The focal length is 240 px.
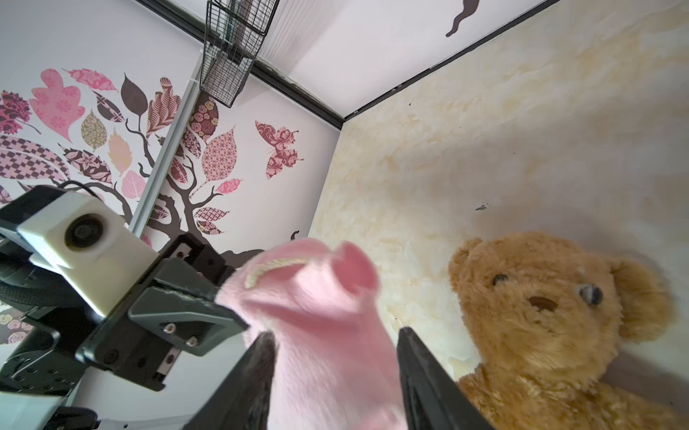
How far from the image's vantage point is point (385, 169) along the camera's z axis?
1.808 ft

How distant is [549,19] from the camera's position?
0.34 m

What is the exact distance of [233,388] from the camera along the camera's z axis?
66mm

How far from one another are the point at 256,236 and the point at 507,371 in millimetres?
698

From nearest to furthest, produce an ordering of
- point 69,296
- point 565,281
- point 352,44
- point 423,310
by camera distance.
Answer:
1. point 565,281
2. point 69,296
3. point 423,310
4. point 352,44

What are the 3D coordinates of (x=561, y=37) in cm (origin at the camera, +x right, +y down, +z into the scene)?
(30.3, -20.8, 32.1)

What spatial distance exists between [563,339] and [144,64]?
91.2cm

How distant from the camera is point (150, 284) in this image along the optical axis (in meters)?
0.18

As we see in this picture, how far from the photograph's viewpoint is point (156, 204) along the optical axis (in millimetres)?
647

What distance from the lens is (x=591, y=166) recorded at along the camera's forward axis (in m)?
0.25

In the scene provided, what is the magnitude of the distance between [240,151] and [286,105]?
0.22 metres

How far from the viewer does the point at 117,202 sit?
0.61 m

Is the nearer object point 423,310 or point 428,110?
point 423,310

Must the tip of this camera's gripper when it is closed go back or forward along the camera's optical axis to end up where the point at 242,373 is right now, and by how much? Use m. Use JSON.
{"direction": "back", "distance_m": 0.024}

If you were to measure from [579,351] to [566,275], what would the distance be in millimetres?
49

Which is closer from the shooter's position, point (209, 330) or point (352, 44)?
point (209, 330)

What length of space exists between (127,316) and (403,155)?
483mm

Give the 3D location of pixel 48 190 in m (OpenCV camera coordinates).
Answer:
(-0.168, -0.008, 0.142)

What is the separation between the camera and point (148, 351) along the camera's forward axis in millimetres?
178

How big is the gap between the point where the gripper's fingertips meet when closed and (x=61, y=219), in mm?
161

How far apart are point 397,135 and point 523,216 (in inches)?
12.72

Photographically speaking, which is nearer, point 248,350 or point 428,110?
point 248,350

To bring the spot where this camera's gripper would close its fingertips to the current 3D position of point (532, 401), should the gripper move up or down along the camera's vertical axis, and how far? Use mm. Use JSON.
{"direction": "down", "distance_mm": 83}

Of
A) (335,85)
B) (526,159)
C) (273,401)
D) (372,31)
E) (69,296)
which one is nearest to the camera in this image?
(273,401)

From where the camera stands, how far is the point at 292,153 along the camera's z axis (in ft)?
2.73

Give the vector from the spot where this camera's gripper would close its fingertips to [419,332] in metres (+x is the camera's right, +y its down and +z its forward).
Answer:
(0.124, 0.123, 0.254)

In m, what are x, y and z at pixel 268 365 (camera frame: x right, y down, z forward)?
(-0.024, 0.055, 0.088)
